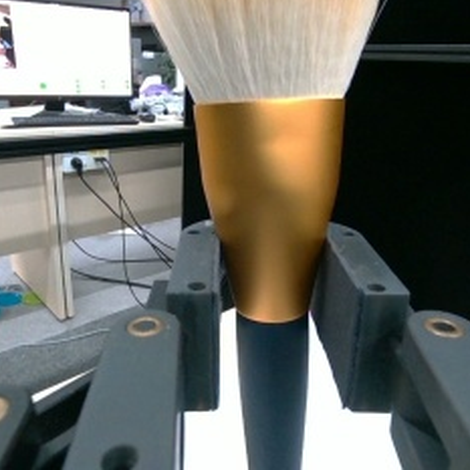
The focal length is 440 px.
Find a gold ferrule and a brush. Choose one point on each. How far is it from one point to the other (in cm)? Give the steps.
Gold ferrule: at (269, 140), depth ~ 8.5 cm
Brush: at (265, 41), depth ~ 7.8 cm
Offset across the image ~ 1.6 cm
Depth offset = 8.5 - 7.8 = 0.7 cm
Straight-line distance = sqrt(offset across the image**2 + depth offset**2) = sqrt(1.6**2 + 0.7**2) = 1.7 cm
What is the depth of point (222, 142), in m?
0.088
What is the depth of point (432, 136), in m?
0.994
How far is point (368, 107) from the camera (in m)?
1.096
